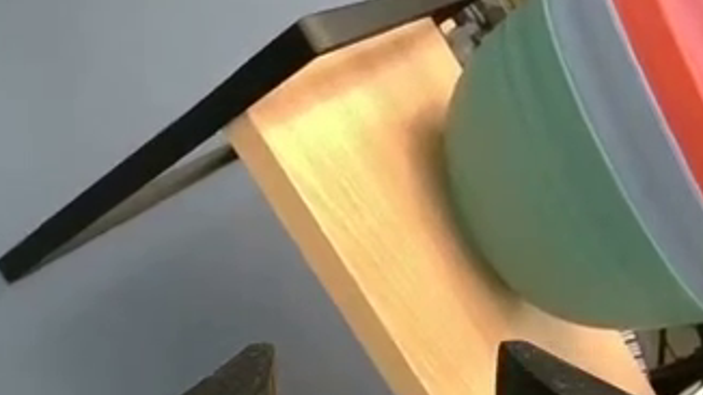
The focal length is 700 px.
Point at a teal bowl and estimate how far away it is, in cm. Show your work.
Position in the image: (544, 212)
Edges: (471, 59), (624, 327)
Apparent span = √((624 - 471)² + (327 - 59)²) = 309 px
Real span ≈ 11.9 cm
Depth = focal length × real span / apparent span = 700 × 11.9 / 309 = 27.0 cm
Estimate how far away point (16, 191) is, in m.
0.327
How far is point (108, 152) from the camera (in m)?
0.380
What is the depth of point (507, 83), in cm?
25.2
